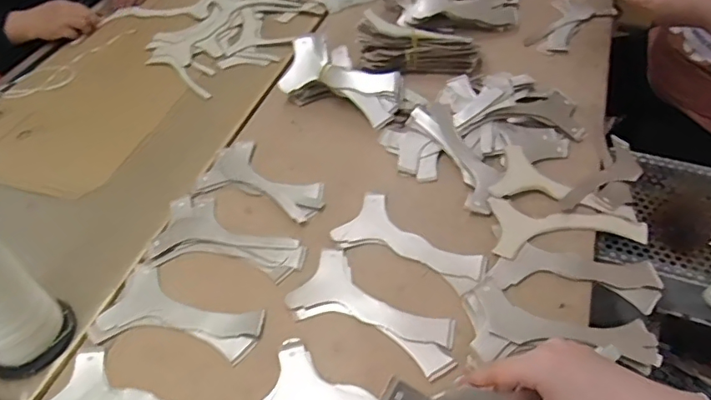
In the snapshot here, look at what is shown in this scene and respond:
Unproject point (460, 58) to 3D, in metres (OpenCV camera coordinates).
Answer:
(0.169, -0.228, 0.834)

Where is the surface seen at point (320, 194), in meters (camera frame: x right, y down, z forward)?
(-0.048, -0.007, 0.693)

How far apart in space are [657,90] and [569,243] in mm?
542

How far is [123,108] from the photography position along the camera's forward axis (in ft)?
2.846

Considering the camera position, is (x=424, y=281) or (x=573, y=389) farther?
(x=424, y=281)

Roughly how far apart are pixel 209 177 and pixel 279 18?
0.450 metres

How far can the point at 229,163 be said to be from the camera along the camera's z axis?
0.740 meters

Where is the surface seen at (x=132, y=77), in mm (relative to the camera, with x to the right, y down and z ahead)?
(-395, -216, 916)

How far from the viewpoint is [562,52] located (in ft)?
2.798

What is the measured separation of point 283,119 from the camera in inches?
31.43

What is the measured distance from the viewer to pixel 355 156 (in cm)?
74.4

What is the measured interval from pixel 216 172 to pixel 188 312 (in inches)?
8.53

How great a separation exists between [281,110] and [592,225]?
1.560ft

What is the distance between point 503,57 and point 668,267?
426 mm

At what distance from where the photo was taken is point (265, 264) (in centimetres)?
62.5

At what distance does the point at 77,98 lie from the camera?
0.886 m

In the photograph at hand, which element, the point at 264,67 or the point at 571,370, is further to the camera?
the point at 264,67

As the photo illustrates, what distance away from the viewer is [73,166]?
0.789 meters

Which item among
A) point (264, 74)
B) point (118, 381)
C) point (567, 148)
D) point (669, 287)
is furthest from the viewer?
point (264, 74)

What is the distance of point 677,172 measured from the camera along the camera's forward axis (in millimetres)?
698

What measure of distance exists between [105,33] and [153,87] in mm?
228

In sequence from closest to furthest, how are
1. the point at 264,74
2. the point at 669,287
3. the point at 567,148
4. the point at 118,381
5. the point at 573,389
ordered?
the point at 573,389 < the point at 118,381 < the point at 669,287 < the point at 567,148 < the point at 264,74
